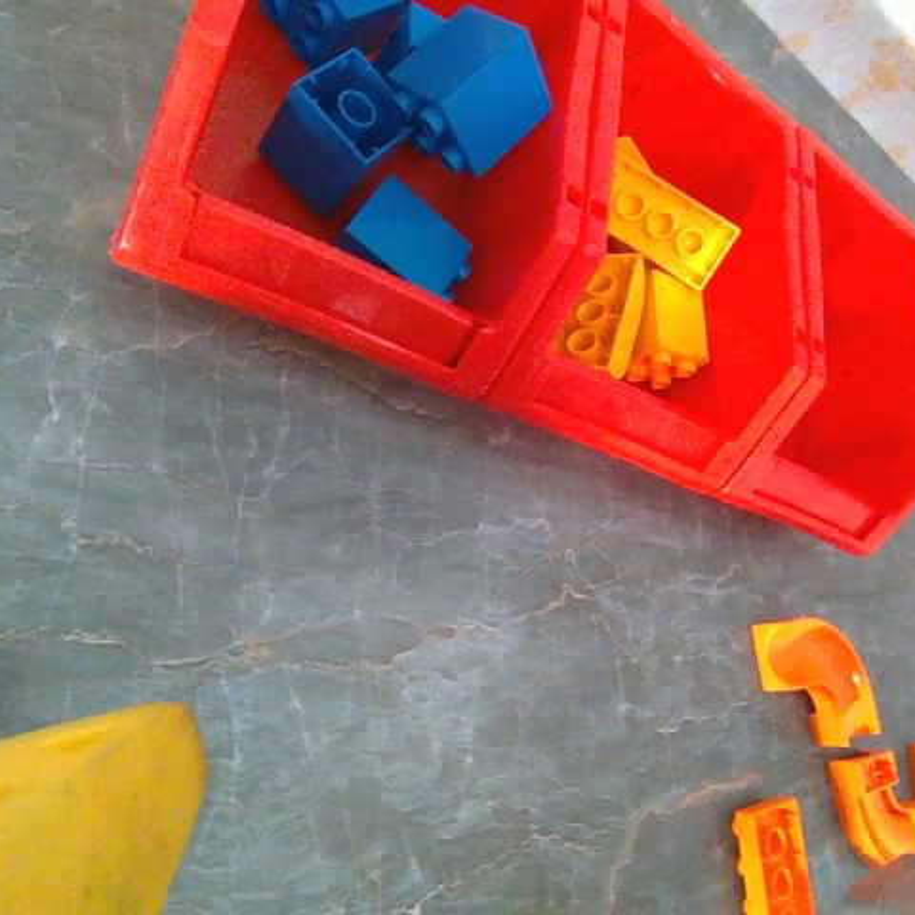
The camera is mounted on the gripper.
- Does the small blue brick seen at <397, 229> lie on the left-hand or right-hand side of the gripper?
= left
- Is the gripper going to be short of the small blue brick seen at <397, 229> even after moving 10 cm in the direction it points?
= Yes
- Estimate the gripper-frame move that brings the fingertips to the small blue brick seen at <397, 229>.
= 5.8 cm left; 3.1 cm up; 19.5 cm forward
